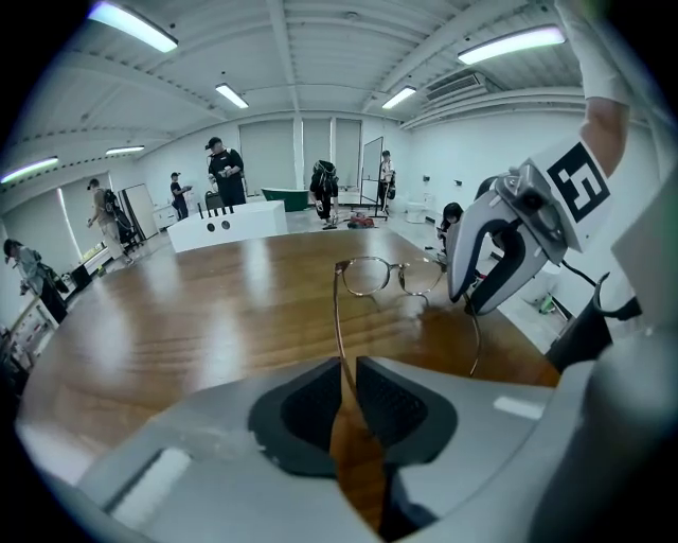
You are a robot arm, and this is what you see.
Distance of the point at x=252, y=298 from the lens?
Roughly 184 mm from the viewpoint.
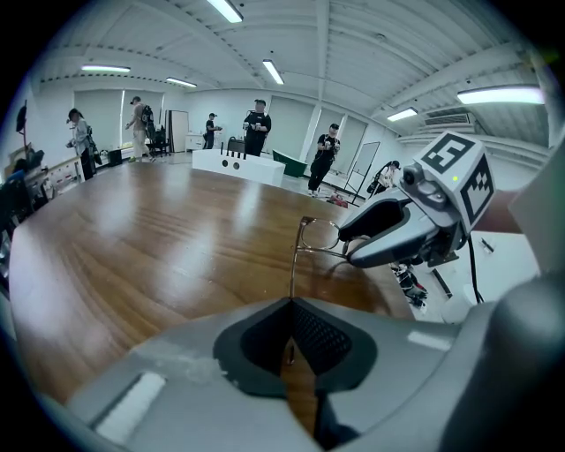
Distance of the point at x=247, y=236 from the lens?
Roughly 192 mm from the viewpoint.
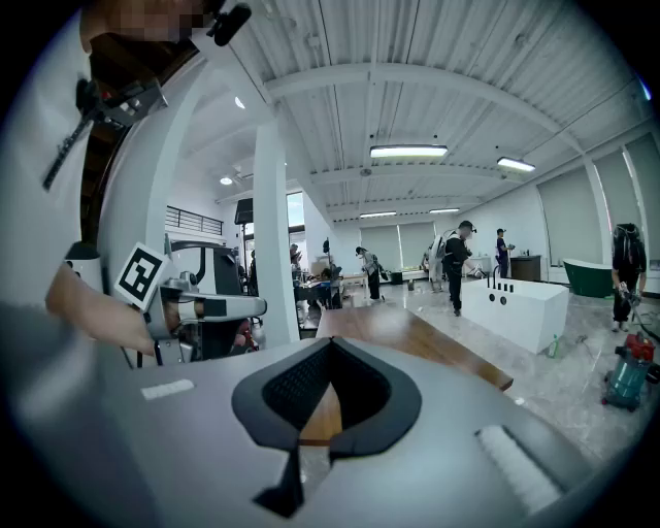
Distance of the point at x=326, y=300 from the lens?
Roughly 1737 mm from the viewpoint.
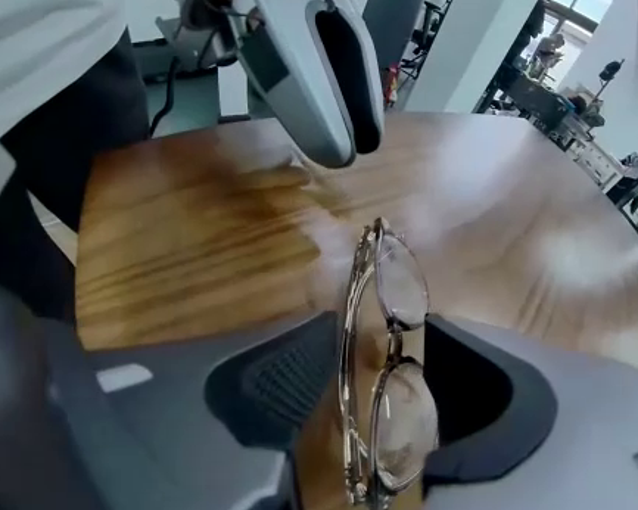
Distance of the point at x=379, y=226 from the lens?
Roughly 156 mm from the viewpoint.
